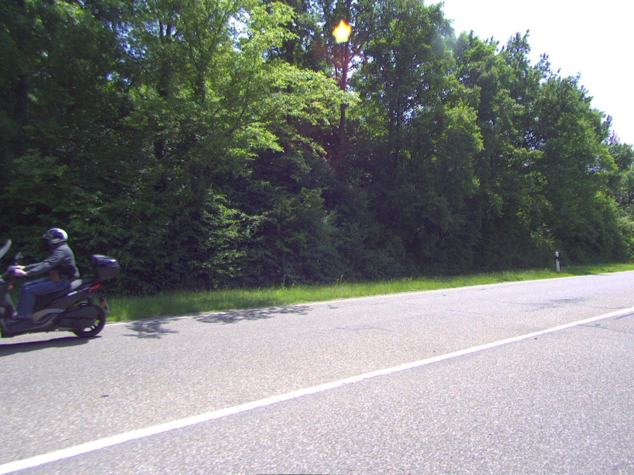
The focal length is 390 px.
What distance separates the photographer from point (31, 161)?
375 inches

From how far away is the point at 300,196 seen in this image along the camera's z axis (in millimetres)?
15520

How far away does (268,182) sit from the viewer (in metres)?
18.3

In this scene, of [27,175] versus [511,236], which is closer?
[27,175]

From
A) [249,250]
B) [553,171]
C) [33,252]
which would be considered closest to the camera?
[33,252]

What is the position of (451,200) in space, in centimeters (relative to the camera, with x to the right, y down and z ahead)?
(761, -199, 2263)

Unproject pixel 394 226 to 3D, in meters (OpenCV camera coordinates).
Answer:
(4.00, -0.55, 20.39)

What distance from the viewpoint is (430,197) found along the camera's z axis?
19.0m

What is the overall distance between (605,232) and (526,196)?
55.2ft

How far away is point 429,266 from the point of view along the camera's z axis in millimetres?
20825

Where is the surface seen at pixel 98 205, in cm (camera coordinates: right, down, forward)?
(-642, -90, 1114)

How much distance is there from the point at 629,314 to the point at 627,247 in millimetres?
40505

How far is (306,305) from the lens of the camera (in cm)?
934

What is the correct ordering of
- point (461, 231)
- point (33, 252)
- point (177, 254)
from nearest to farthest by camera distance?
1. point (33, 252)
2. point (177, 254)
3. point (461, 231)

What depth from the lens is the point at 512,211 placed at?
28.7 meters

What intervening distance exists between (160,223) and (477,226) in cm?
2026

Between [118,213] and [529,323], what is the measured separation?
11.5 m

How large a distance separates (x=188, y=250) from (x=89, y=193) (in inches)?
130

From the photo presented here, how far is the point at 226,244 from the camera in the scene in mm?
13875

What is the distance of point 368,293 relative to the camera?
462 inches

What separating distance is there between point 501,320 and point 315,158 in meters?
14.0

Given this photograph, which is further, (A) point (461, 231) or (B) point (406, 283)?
(A) point (461, 231)

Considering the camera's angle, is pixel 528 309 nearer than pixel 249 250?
Yes
